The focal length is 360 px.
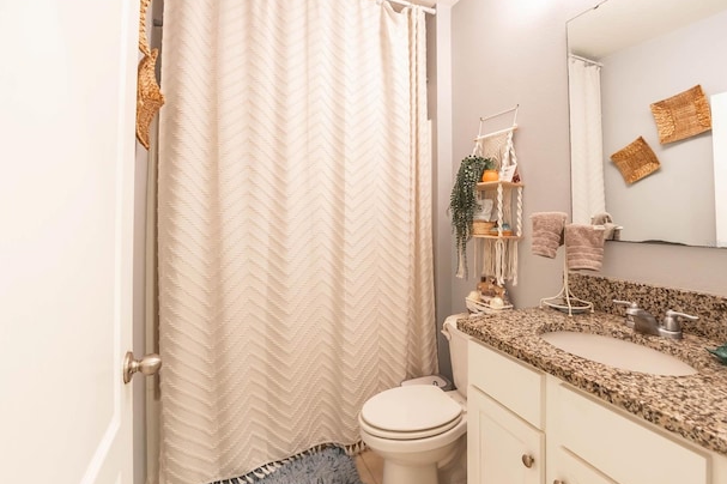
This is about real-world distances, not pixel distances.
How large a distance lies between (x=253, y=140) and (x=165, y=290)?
757 mm

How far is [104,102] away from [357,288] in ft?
4.67

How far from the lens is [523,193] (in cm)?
171

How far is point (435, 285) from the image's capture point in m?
2.15

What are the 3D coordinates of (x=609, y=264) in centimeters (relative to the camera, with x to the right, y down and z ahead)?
(91, 8, 134)

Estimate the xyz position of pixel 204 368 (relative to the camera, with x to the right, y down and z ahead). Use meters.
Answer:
(-0.69, 0.55, 1.57)

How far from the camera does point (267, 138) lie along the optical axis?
66.9 inches

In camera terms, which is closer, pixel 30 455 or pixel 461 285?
pixel 30 455

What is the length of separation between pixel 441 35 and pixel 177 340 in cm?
214

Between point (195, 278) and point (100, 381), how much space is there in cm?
105

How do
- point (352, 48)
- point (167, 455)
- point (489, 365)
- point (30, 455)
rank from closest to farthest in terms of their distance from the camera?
point (30, 455)
point (489, 365)
point (167, 455)
point (352, 48)

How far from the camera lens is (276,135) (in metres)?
1.72

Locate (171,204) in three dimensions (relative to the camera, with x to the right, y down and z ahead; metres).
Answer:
(-0.81, -0.16, 1.53)

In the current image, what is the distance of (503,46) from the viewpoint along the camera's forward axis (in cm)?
180

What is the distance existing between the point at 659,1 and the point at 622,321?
1.07 meters

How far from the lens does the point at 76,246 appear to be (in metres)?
0.47

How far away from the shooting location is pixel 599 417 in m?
0.76

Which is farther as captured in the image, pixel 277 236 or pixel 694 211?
pixel 277 236

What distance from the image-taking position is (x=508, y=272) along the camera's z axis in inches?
69.4

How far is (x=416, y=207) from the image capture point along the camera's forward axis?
6.74ft

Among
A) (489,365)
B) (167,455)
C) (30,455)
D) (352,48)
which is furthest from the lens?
(352,48)

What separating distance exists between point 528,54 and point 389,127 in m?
0.73

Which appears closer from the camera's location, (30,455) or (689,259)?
(30,455)
